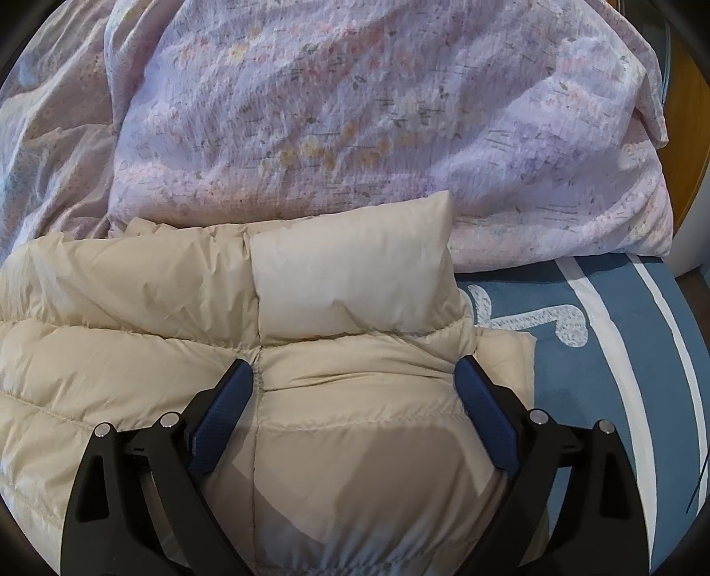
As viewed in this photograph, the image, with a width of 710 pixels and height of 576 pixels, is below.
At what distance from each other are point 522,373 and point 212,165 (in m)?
0.181

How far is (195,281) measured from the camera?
0.104m

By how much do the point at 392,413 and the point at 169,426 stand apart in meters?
0.075

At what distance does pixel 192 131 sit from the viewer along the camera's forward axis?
0.108 meters

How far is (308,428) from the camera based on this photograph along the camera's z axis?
8.8 cm

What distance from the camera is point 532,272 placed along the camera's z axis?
0.520 feet

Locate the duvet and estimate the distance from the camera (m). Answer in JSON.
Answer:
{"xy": [377, 111], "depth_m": 0.102}

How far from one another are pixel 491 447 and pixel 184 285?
13.3cm

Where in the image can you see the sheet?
[599,377]

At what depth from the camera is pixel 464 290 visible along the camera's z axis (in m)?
0.151

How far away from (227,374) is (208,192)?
0.098m

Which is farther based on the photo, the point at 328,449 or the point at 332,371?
the point at 332,371

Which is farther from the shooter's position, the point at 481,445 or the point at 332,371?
the point at 332,371

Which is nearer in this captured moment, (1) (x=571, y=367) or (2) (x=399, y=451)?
(2) (x=399, y=451)

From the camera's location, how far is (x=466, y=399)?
0.091 metres

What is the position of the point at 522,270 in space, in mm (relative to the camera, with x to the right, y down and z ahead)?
(114, -11, 159)

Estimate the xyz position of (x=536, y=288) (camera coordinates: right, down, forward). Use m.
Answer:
(0.119, 0.001, 0.150)

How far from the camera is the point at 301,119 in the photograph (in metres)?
0.105

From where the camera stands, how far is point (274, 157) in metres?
0.118
